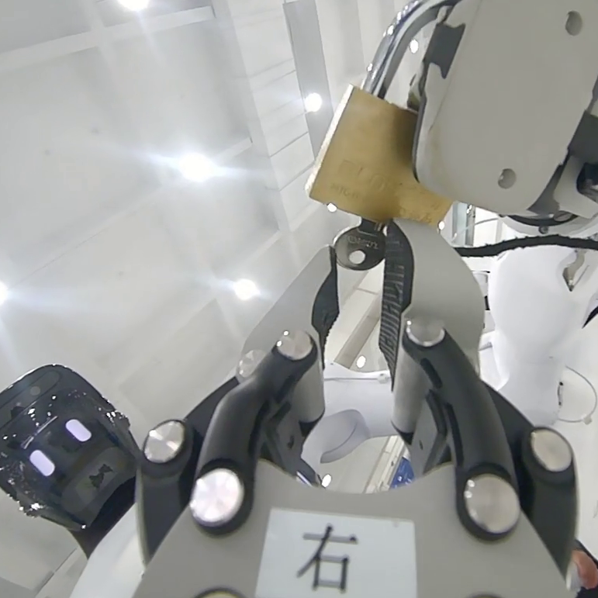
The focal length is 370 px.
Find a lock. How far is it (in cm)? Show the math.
Location: (362, 172)
Opposite edges: (368, 219), (412, 112)
Apparent size = √((412 − 368)² + (219 − 112)²) = 116 px
Actual size ≈ 3.8 cm
Distance from the camera = focal length × actual size ÷ apparent size = 370 × 3.8 ÷ 116 = 12.1 cm
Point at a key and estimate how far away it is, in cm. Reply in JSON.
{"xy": [358, 247], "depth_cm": 14.1}
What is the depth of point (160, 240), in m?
3.373
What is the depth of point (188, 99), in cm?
330.6
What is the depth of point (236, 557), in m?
0.057
